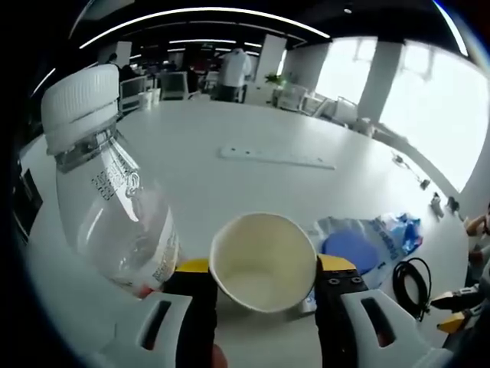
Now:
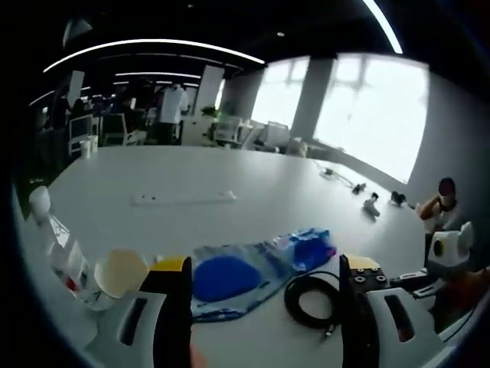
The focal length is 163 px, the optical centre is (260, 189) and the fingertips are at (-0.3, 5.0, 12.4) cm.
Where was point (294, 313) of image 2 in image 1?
[399, 296]
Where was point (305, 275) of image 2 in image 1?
[405, 261]
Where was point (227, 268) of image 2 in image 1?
[352, 244]
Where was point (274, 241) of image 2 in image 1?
[382, 220]
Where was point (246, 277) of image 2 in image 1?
[369, 256]
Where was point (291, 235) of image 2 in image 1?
[391, 217]
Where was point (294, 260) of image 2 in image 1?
[403, 243]
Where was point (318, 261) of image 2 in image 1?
[411, 248]
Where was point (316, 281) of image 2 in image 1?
[410, 268]
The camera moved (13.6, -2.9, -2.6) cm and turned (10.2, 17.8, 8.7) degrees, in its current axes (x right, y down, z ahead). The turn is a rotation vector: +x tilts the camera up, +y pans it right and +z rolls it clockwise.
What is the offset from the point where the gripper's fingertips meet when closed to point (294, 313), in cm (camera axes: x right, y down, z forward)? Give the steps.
Same point in image 1: (399, 296)
Lens distortion: too large to triangulate
Depth ≈ 19.2 cm
Right of the camera ≈ 5.2 cm
Down from the camera ≈ 18.8 cm
Offset = (right, down, depth) - fingertips = (5.2, 18.8, 19.2) - (-0.3, 5.0, 12.4) = (5.5, 13.8, 6.8) cm
Would the fingertips close on that exact spot? no
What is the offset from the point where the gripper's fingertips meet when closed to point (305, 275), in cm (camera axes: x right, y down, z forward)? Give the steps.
Same point in image 1: (405, 261)
Lens distortion: too large to triangulate
Depth ≈ 27.2 cm
Right of the camera ≈ 8.6 cm
Down from the camera ≈ 16.4 cm
Offset = (right, down, depth) - fingertips = (8.6, 16.4, 27.2) - (-0.3, 5.0, 12.4) = (8.9, 11.4, 14.8) cm
Would the fingertips close on that exact spot? no
